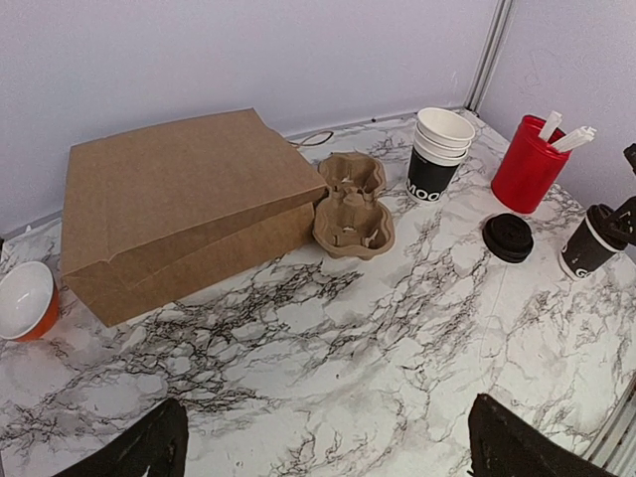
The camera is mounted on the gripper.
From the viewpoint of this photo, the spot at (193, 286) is 40 centimeters away.
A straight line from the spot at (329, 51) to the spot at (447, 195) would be 34 centimeters long.
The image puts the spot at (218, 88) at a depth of 51 centimeters.
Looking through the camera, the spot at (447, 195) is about 56 centimeters away.
